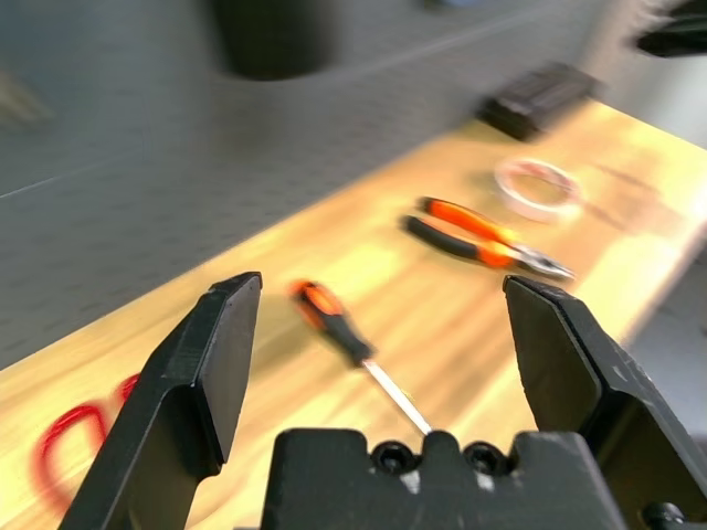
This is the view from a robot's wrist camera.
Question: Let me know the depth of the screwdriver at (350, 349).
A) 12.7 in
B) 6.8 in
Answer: A)

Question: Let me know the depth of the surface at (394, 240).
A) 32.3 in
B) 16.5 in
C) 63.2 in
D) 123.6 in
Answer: B)

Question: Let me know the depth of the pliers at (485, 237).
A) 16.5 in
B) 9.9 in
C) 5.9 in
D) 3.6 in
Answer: A)

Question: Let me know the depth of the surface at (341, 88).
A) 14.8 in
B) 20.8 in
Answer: A)

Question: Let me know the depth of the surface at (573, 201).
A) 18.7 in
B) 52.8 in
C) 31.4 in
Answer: A)

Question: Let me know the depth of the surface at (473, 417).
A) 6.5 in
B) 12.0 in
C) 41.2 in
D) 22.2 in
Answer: B)

